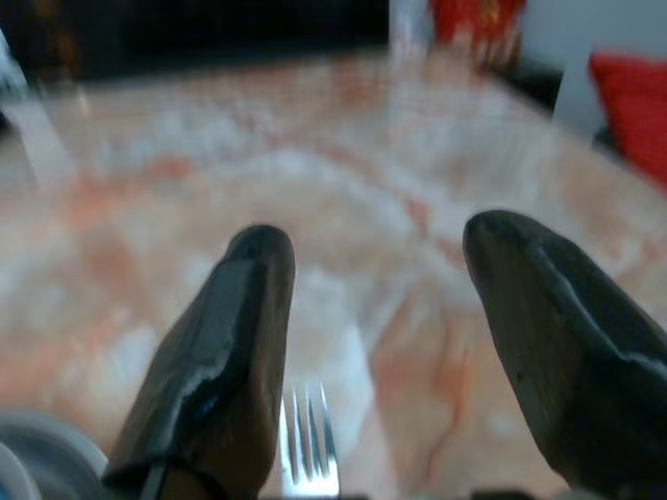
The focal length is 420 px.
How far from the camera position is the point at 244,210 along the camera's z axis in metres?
0.357

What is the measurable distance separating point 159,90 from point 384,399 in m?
0.769

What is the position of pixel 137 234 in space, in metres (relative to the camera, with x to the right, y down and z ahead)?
(-0.159, -0.009, 0.343)

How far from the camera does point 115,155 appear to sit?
48.3 centimetres

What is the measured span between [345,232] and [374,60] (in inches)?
24.10

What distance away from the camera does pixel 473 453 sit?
177 millimetres

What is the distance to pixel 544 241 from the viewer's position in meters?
0.075

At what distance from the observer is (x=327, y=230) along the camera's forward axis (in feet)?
1.060

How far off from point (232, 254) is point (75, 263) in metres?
0.299

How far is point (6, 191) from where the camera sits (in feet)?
1.429

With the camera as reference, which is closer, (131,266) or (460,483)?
(460,483)

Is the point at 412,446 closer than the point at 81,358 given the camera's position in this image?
Yes

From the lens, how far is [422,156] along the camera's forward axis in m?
0.413

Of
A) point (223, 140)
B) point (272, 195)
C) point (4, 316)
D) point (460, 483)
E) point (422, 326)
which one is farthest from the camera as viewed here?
point (223, 140)

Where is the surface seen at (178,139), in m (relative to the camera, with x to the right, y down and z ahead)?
(-0.185, -0.129, 0.506)

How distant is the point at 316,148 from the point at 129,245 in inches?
8.37

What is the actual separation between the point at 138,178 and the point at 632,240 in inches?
17.07

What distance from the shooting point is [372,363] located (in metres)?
0.221

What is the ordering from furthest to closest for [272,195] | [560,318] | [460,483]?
1. [272,195]
2. [460,483]
3. [560,318]

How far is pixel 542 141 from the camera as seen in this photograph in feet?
1.384

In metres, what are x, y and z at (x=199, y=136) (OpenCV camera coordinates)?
(-0.158, -0.131, 0.502)

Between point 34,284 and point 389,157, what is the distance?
31.7 cm
